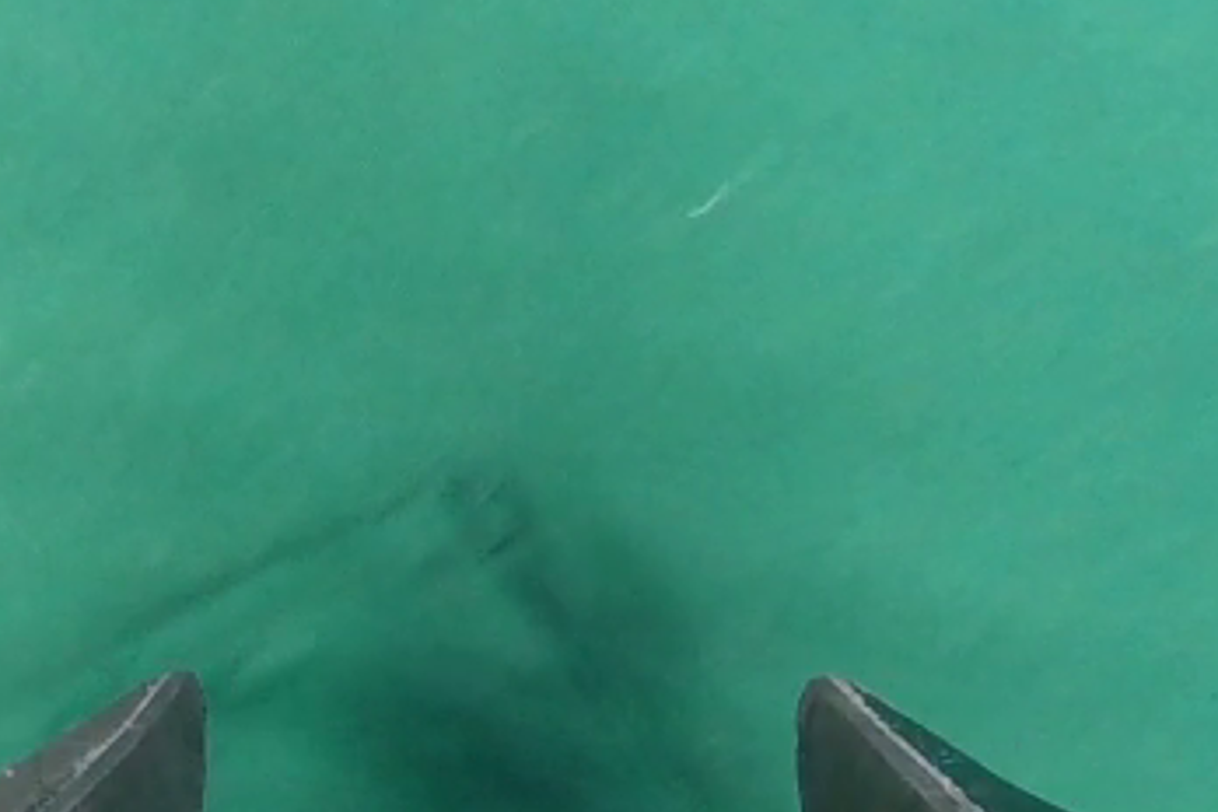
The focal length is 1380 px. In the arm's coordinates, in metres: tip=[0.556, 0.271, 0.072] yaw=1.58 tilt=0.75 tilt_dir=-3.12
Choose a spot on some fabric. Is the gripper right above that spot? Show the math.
Fabric: at (526, 225)
Where the gripper would land: (505, 634)
Error right in the picture ~ 0.003 m
Error up in the picture ~ 0.056 m
Picture right, in the arm's axes = (cos(yaw), sin(yaw)) = (cos(1.58), sin(1.58)) = (-0.009, 1.000)
Picture up, in the arm's axes = (-sin(yaw), cos(yaw)) = (-1.000, -0.009)
Move = error right * picture right + error up * picture up = 0.003 * (-0.009, 1.000) + 0.056 * (-1.000, -0.009) = (-0.056, 0.002) m
Target = tip + move = (0.556, 0.271) + (-0.056, 0.002) = (0.500, 0.273) m
Length of the move = sqrt((-0.056)**2 + 0.002**2) = 0.056 m
Lined up (within 0.02 m)? 0.056 >= 0.02, so no
